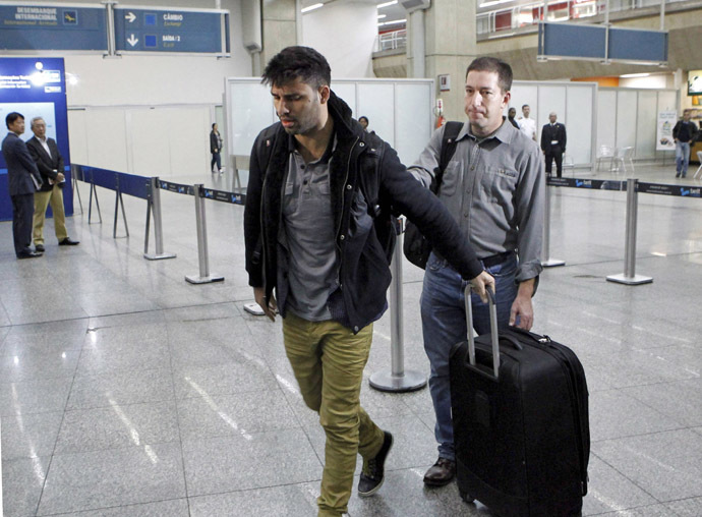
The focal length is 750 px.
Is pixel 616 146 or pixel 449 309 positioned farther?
pixel 616 146

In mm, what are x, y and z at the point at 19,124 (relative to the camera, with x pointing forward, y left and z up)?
(8836, 3922, 1585)

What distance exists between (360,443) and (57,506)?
4.10 feet

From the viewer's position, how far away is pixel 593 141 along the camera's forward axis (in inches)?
842

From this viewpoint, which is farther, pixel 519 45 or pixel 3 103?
pixel 519 45

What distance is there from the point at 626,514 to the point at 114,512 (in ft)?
6.47

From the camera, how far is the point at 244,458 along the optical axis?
339 cm

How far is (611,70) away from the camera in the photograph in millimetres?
26188

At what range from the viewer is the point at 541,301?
6.23 meters

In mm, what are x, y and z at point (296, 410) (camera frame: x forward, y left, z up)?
(3957, 289, -807)

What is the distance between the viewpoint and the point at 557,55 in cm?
1396

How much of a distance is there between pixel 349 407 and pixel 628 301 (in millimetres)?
4294

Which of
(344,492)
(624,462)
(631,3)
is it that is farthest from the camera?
(631,3)

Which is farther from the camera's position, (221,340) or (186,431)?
(221,340)

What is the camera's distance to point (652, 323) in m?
5.50

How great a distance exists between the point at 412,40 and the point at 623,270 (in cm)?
1208

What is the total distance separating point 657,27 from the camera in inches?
808

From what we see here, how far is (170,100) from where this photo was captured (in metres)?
25.7

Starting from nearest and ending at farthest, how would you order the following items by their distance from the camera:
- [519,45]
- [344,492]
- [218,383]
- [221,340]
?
[344,492]
[218,383]
[221,340]
[519,45]

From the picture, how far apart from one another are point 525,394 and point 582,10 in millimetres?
23547

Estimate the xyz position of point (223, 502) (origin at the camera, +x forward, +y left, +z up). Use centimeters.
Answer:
(300, 51, -98)

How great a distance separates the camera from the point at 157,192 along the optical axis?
8664 mm

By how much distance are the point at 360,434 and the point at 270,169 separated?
1.09 m
